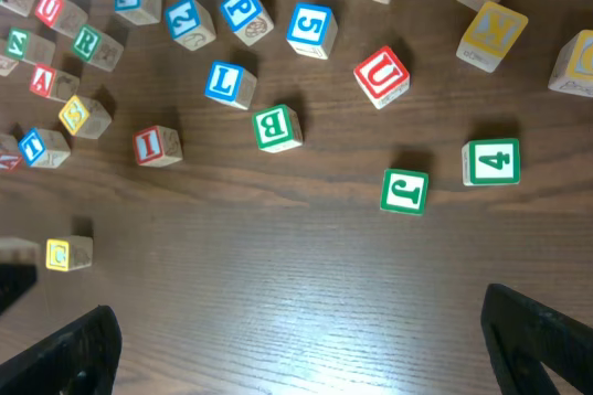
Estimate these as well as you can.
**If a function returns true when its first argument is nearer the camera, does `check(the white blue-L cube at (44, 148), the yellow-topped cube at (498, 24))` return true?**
no

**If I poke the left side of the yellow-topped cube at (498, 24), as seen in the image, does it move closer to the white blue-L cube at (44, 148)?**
no

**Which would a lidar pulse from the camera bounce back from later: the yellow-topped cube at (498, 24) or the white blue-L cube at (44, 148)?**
the white blue-L cube

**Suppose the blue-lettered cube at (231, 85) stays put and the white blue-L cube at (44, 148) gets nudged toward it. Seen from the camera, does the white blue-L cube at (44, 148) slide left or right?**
right

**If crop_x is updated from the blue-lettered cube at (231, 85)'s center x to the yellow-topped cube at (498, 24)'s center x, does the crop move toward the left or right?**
right

